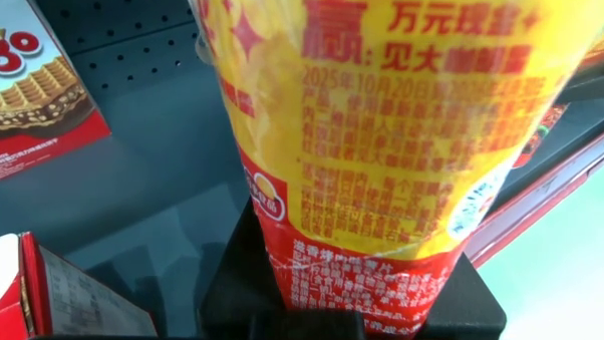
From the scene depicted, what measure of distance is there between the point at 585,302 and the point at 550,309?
0.430 ft

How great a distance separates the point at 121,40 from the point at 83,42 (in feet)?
0.093

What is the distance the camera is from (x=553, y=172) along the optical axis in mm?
323

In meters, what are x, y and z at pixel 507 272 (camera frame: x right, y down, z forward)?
(0.752, 0.373, 1.194)

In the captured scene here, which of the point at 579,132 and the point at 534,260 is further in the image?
the point at 534,260

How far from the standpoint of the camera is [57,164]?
0.882ft

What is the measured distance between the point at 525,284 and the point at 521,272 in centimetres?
4.4

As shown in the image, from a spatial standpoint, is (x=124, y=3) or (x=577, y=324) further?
(x=577, y=324)

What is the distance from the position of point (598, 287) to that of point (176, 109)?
59.65 inches

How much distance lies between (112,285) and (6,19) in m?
0.170

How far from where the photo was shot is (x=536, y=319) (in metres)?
1.093

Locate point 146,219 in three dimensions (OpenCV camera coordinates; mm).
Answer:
(-117, 37, 253)

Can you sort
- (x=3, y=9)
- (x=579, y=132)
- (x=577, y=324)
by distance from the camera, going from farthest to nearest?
(x=577, y=324)
(x=579, y=132)
(x=3, y=9)

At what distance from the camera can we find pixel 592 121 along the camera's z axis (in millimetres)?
366

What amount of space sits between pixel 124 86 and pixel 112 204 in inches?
4.72

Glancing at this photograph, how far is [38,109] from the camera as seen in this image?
0.232 m

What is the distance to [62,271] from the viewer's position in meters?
0.116

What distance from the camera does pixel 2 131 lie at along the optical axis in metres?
0.226

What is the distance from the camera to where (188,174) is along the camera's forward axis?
0.280 meters

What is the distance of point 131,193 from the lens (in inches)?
10.42

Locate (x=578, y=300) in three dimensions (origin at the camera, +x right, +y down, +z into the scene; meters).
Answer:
(0.961, 0.453, 1.132)

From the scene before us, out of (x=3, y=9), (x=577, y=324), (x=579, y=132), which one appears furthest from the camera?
(x=577, y=324)

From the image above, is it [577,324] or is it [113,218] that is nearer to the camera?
[113,218]
